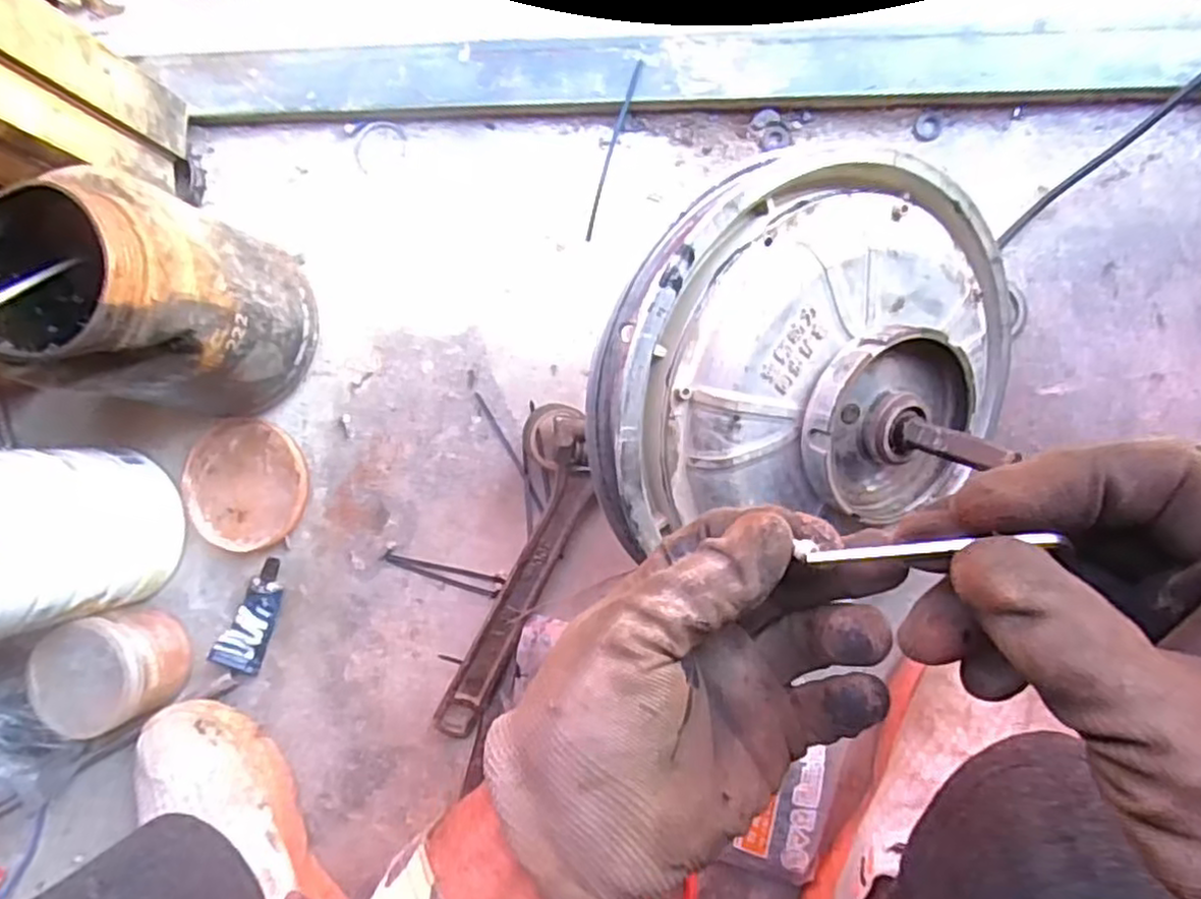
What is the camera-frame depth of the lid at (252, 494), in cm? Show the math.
Edge pixels: (244, 419), (244, 553)
Actual size parallel to the image plane ≈ 10.4 cm
Size in the image = 553 − 419 = 134 px
Focal length ≈ 710 px
Distance = focal length × actual size / size in the image = 710 × 10.4 / 134 = 55.1 cm
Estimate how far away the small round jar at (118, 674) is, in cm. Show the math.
Edge pixels: (28, 702), (187, 634)
Actual size parallel to the image plane ≈ 13.0 cm
Size in the image = √((187 − 28)² + (702 − 634)²) = 173 px
Distance = focal length × actual size / size in the image = 710 × 13.0 / 173 = 53.4 cm
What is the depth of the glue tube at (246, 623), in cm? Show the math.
Edge pixels: (279, 559), (219, 666)
Actual size parallel to the image plane ≈ 9.5 cm
Size in the image = √((279 − 219)² + (666 − 559)²) = 123 px
Distance = focal length × actual size / size in the image = 710 × 9.5 / 123 = 54.8 cm
